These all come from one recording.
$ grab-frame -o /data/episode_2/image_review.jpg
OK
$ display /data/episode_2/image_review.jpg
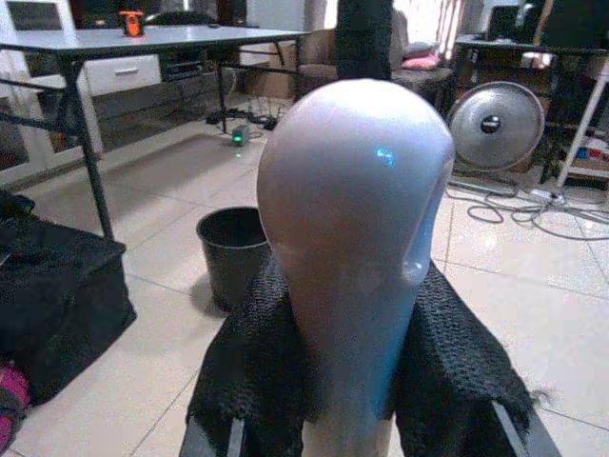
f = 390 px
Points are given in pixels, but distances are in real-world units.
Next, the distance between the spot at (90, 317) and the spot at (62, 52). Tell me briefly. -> Roughly 24.6 inches in a straight line.
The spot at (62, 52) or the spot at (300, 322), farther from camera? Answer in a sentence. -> The spot at (62, 52) is farther.
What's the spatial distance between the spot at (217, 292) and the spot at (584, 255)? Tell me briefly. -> roughly 51.2 inches
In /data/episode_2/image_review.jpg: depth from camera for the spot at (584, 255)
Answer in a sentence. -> The depth is 55.0 inches.
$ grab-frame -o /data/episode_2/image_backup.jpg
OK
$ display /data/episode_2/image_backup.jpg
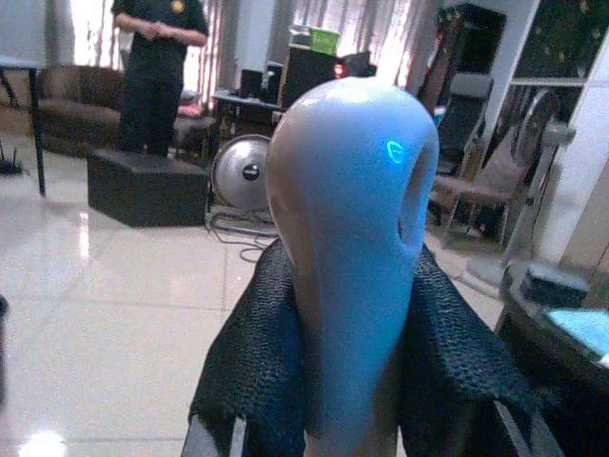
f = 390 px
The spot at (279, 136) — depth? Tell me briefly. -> Roughly 2.5 inches from the viewpoint.
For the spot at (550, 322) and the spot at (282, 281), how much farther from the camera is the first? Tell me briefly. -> Roughly 32.7 inches farther from the camera.
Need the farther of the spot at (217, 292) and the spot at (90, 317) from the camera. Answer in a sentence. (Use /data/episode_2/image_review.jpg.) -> I think the spot at (217, 292).
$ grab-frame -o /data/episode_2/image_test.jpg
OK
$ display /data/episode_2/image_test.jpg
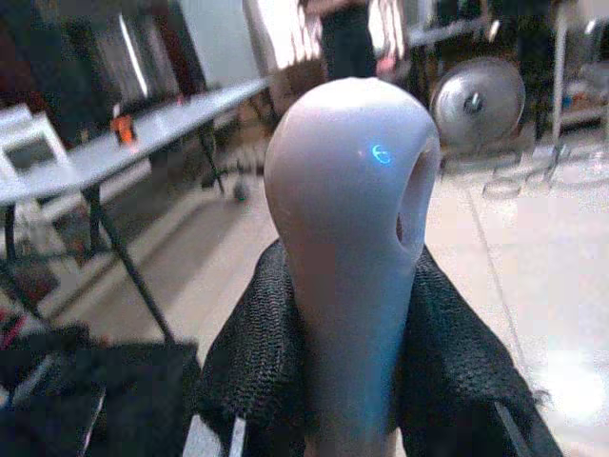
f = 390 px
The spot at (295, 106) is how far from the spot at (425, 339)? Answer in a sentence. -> The distance is about 1.8 inches.
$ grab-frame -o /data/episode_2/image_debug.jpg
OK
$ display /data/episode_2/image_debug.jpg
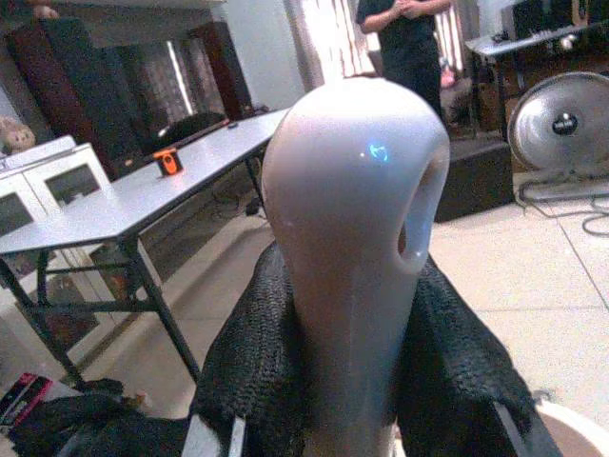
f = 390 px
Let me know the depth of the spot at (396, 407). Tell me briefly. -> Around 3.0 inches.
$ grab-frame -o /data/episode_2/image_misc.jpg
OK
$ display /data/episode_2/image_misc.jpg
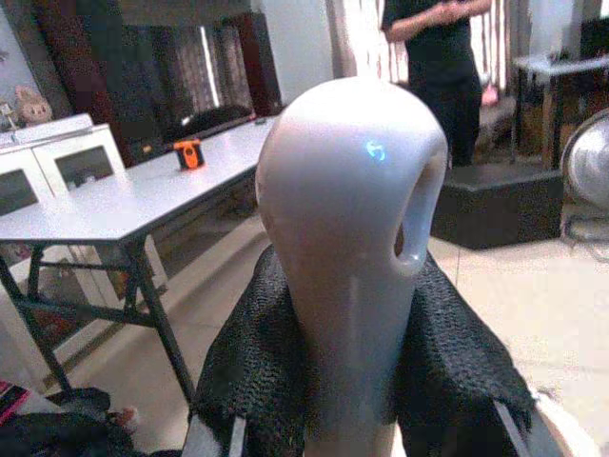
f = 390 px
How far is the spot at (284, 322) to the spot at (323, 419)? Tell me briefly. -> About 0.9 inches.
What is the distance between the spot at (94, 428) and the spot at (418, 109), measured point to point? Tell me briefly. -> Roughly 40.9 inches.
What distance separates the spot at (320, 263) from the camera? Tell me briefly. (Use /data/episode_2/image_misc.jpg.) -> 2.2 inches, roughly.
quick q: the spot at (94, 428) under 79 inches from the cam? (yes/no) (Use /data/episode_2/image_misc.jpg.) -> Yes
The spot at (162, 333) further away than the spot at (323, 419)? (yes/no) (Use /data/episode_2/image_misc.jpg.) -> Yes
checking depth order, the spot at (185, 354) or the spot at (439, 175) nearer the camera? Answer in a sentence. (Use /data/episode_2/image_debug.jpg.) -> The spot at (439, 175) is closer to the camera.
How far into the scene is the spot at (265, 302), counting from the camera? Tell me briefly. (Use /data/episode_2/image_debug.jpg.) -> Roughly 2.6 inches from the viewpoint.
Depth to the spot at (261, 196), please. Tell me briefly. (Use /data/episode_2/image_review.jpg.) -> About 2.4 inches.
